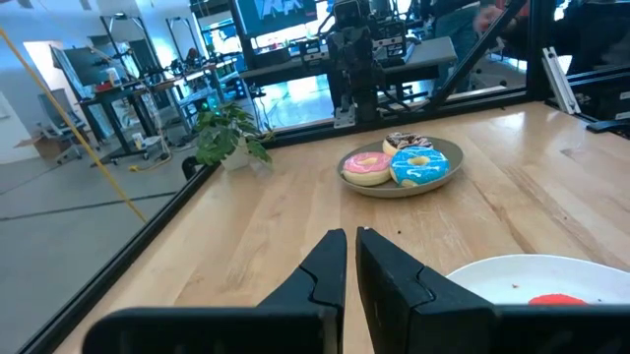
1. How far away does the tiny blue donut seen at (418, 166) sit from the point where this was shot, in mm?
444mm.
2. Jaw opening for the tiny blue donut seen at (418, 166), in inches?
3.2in.
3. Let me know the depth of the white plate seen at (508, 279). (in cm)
27.6cm.
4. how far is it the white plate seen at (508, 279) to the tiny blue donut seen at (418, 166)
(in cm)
20.0cm.
